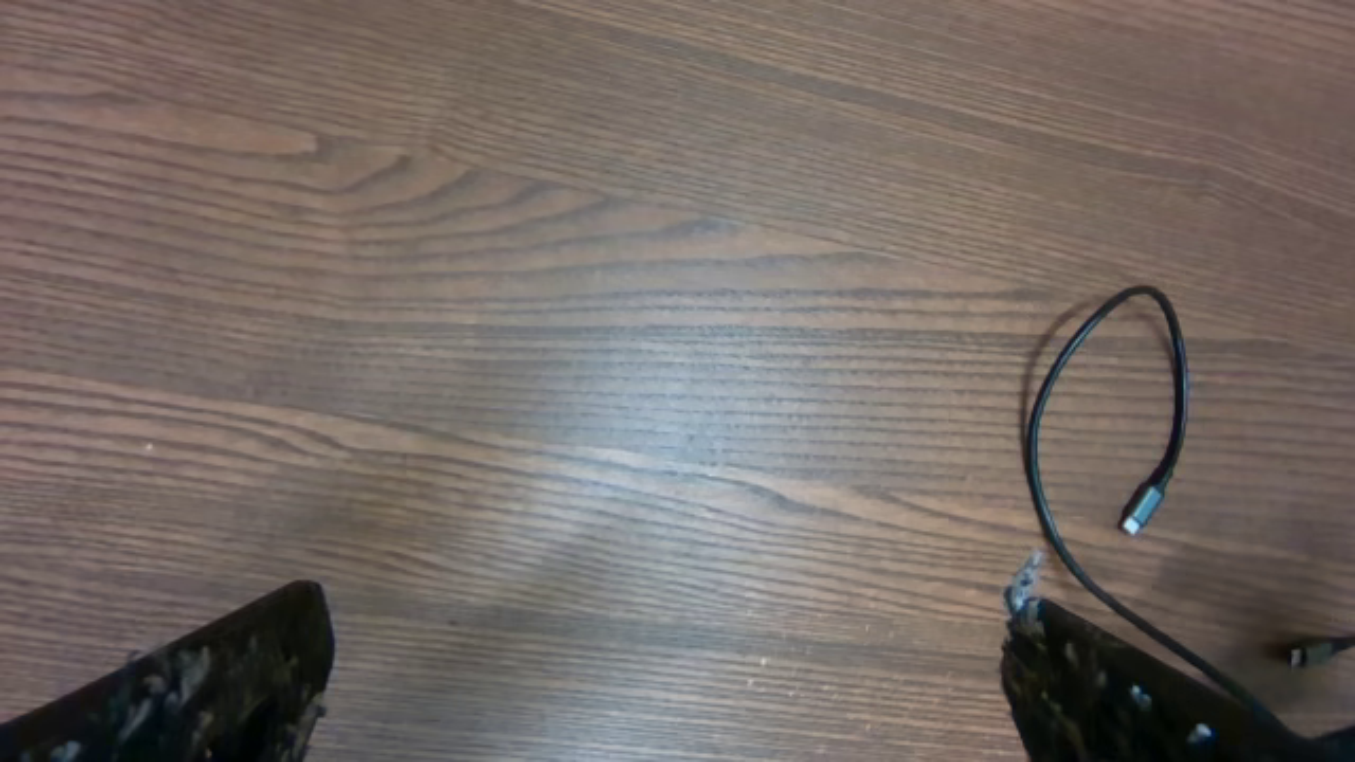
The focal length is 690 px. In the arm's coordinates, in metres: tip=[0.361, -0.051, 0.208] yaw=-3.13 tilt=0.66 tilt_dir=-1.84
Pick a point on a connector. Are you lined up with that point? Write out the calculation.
Connector: at (1146, 500)
Going straight down, the gripper lands at: (569, 541)
Gap right in the picture ≈ 0.300 m
Gap up in the picture ≈ 0.021 m
Picture right, in the arm's axes = (cos(yaw), sin(yaw)) = (cos(-3.13), sin(-3.13)) = (-1.000, -0.012)
Picture up, in the arm's axes = (-sin(yaw), cos(yaw)) = (0.012, -1.000)
Move = gap right × picture right + gap up × picture up = 0.300 × (-1.000, -0.012) + 0.021 × (0.012, -1.000) = (-0.300, -0.025) m
Target = tip + move = (0.361, -0.051) + (-0.300, -0.025) = (0.061, -0.076) m
Length of the move = √((-0.300)² + (-0.025)²) = 0.301 m
Lined up (within 0.02 m)? 0.301 ≥ 0.02, so no
